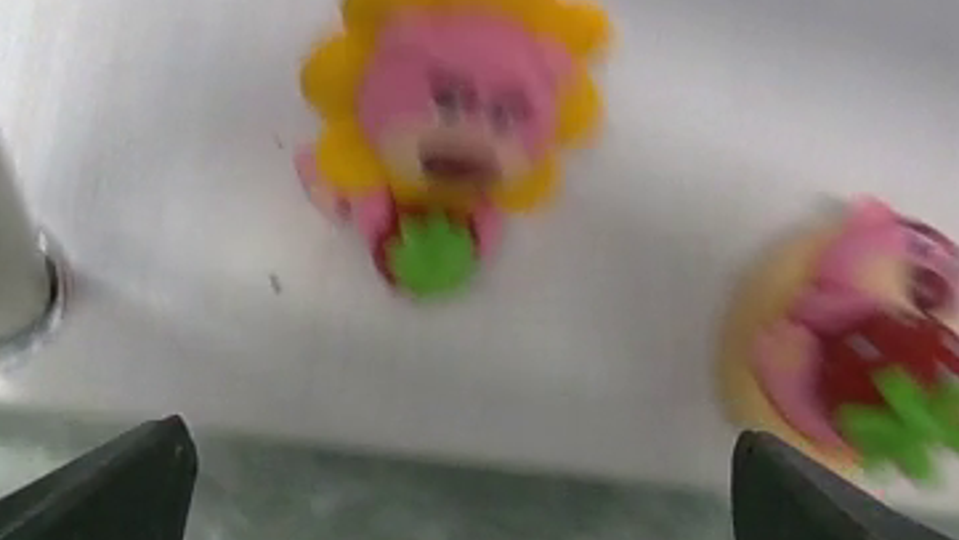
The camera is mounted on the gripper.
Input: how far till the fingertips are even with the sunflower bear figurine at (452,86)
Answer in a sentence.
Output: Moving straight along its axis, the tool tip reaches the level of the sunflower bear figurine at (452,86) after 6.2 centimeters.
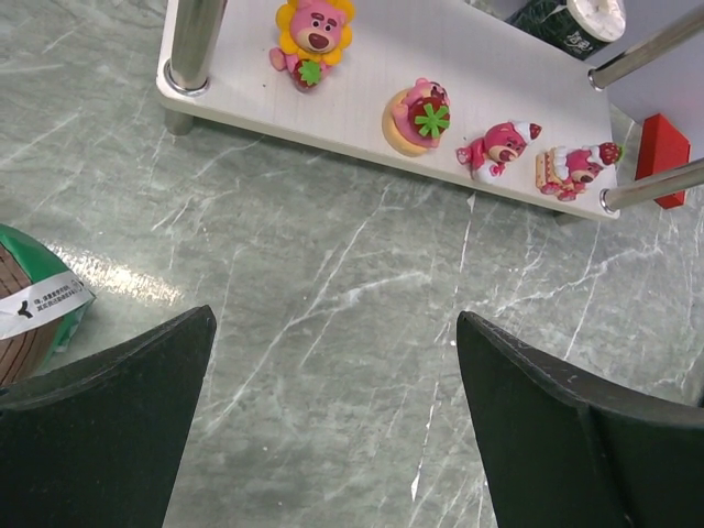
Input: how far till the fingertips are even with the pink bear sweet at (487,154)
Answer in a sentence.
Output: Moving straight along its axis, the tool tip reaches the level of the pink bear sweet at (487,154) after 23.9 centimeters.
